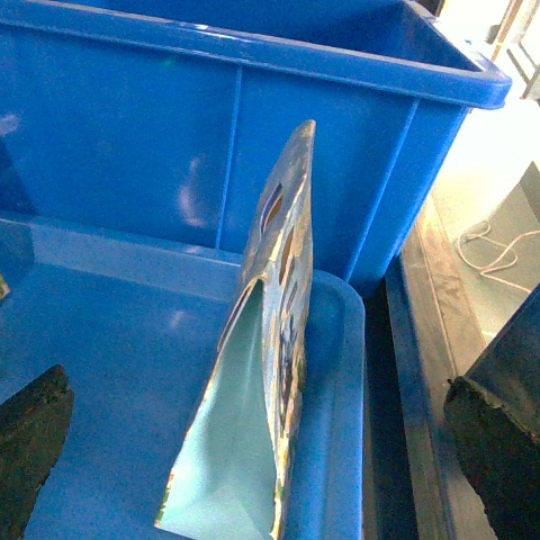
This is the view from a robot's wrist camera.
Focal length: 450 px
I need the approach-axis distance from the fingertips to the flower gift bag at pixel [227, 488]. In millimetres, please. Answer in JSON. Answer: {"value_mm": 45}
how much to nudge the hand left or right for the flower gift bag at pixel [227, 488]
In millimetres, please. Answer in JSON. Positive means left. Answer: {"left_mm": 5}
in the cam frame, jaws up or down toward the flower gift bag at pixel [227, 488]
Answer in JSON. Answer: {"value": "down"}
